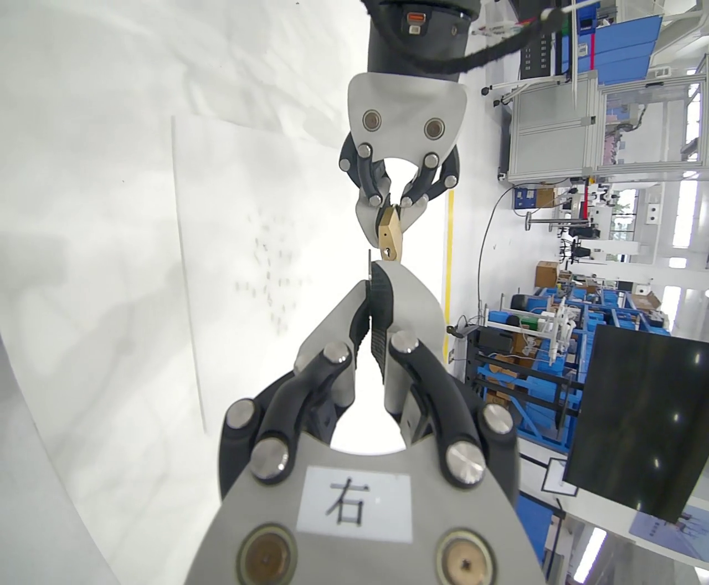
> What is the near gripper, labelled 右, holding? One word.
Key
> Need the closer of the surface at (479, 230) and the surface at (342, 89) to the camera.
surface at (342, 89)
> If I'm looking through this camera, how far away is the surface at (515, 268)? Give it in centimetres. Just the number.
387
> What distance is the spot near (388, 237) from the camera at? Give it in centimetres. Just the number.
20
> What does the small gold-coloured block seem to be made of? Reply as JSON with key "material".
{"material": "brass"}
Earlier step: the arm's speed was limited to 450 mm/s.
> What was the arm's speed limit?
The arm's speed was limited to 450 mm/s.
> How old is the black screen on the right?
Can't tell from the photo.
